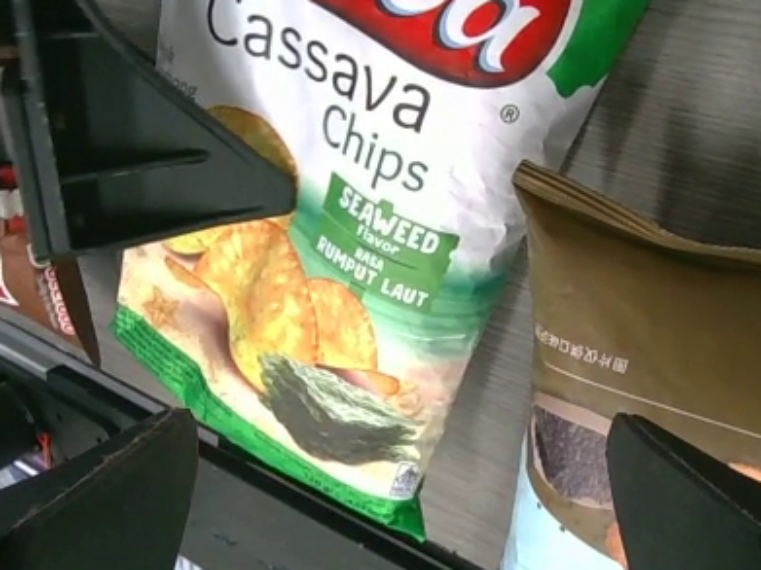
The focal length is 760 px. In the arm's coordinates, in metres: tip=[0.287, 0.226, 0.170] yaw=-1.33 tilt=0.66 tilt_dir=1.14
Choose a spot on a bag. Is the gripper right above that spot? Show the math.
Bag: at (405, 28)
Where the gripper would land: (558, 275)
Error right in the image ≈ -0.058 m
Error up in the image ≈ 0.060 m
Image right, in the arm's axes = (cos(yaw), sin(yaw)) = (cos(-1.33), sin(-1.33)) = (0.238, -0.971)
Image up, in the arm's axes = (-sin(yaw), cos(yaw)) = (0.971, 0.238)
Move = error right × image right + error up × image up = -0.058 × (0.238, -0.971) + 0.060 × (0.971, 0.238) = (0.044, 0.071) m
Goal = tip + move = (0.287, 0.226) + (0.044, 0.071) = (0.331, 0.297) m
Distance to move = √(0.044² + 0.071²) = 0.084 m
Lined up (within 0.02 m)? 0.084 ≥ 0.02, so no
